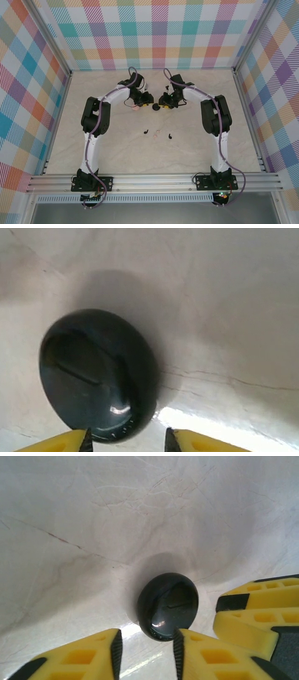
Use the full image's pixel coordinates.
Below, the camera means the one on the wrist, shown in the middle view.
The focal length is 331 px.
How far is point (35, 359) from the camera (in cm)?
15.8
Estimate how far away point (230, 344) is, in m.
0.098
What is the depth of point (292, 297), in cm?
8.5
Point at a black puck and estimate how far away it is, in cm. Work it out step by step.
Position in the image: (100, 384)
Endpoints: (69, 314), (131, 437)
Span in the image = sqrt((131 - 69)^2 + (437 - 314)^2) = 138 px
Real span ≈ 4.6 cm
Depth = focal length * real span / span in the image = 331 * 4.6 / 138 = 11.0 cm
